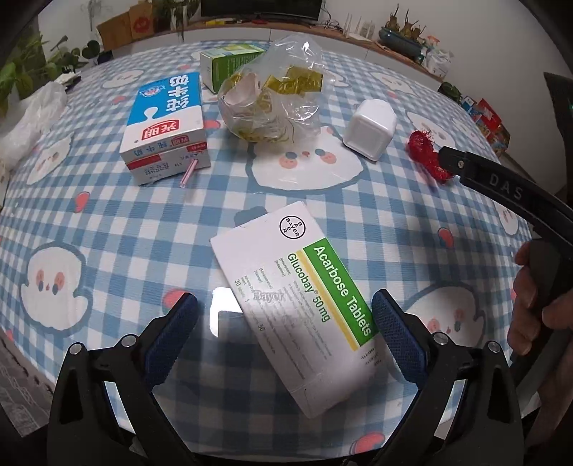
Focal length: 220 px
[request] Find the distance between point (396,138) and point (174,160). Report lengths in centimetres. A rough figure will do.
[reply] 24 cm
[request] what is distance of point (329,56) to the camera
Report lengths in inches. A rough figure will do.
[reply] 13 in
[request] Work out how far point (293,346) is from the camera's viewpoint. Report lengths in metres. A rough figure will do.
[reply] 0.10 m
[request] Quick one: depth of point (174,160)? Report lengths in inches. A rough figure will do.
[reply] 6 in
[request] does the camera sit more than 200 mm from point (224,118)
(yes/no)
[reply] no
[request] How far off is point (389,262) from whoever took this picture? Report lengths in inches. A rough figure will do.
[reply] 6 in
